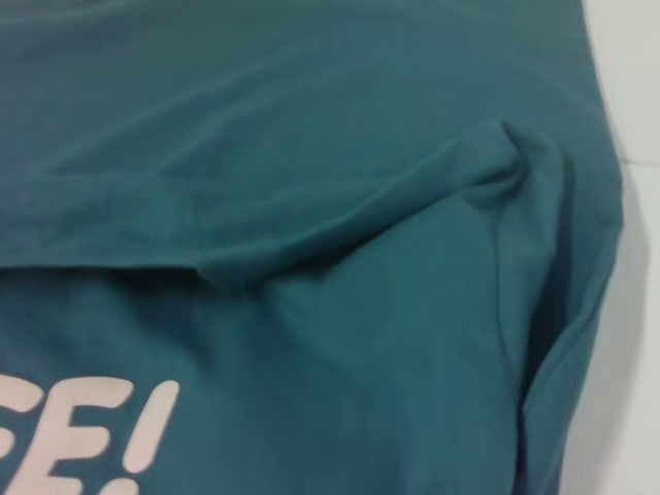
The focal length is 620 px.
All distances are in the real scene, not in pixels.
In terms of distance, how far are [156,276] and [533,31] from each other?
0.917 ft

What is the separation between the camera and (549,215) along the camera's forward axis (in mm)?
296

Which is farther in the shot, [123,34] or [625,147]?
[123,34]

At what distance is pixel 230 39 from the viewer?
426mm

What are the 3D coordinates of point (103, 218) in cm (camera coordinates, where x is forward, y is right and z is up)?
(32.3, -11.9, 1.6)

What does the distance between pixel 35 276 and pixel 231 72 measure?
0.175 meters

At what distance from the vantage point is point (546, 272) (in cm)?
27.7

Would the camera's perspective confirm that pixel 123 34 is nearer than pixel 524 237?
No

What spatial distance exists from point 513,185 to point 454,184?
0.095 ft

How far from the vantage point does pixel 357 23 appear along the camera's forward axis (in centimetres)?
42.5

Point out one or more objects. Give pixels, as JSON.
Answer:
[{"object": "shirt", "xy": [309, 205]}]

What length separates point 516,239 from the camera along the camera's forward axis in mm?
289

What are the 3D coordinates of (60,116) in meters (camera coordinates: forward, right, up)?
(0.387, -0.169, 0.082)

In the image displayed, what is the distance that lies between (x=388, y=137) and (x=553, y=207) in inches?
3.89

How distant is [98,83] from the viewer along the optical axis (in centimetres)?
40.7

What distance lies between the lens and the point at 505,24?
16.10 inches

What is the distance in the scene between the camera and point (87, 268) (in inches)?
12.05
